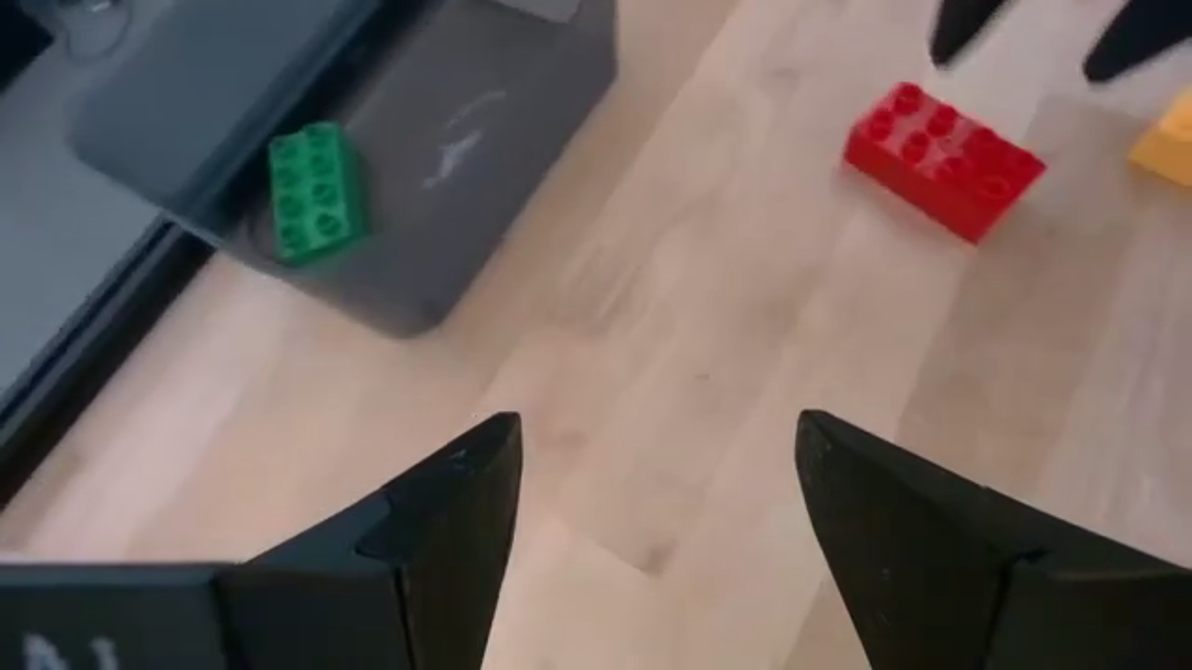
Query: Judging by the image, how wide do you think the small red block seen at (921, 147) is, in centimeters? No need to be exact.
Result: Probably around 4 cm.
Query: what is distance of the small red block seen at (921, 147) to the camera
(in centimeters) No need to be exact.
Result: Maybe 23 cm.
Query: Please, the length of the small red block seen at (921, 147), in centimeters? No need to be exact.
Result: Roughly 6 cm at its longest.
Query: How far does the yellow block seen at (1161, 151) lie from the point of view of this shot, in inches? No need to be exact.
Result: It's 9 in away.
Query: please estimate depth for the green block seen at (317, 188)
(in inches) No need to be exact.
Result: The camera is 10 in from the green block seen at (317, 188).
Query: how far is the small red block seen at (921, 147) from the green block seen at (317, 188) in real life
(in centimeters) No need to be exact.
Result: Around 24 cm.
